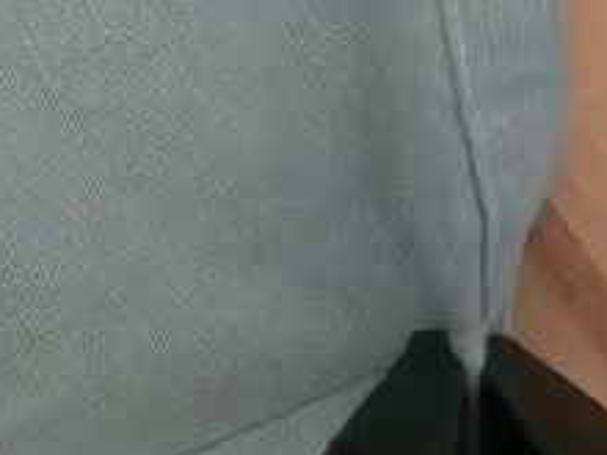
Prompt: Depth estimate for point [153, 139], please. Measure in centimetres. A rough figure will do. Write numbers in words.
Response: Ten centimetres.

Prompt: Depth estimate for point [387, 197], please. Measure in centimetres. A rough figure will do. Write numbers in words.
Response: Ten centimetres.

Prompt: Depth estimate for point [28, 268], please. Measure in centimetres. A rough figure will do. Write numbers in words.
Response: Ten centimetres.

